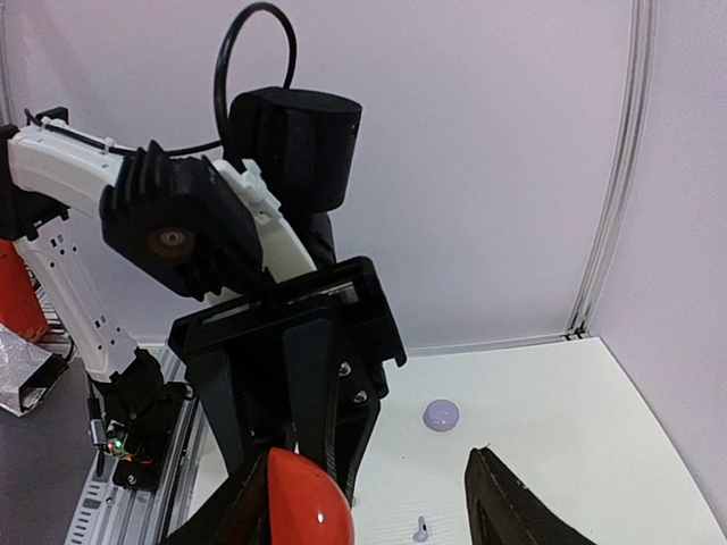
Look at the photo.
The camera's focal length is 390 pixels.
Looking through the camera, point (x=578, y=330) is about 27.7 inches away.
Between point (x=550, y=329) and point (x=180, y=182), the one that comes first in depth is point (x=180, y=182).
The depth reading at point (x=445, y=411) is 20.1 inches.
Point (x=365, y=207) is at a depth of 22.2 inches.
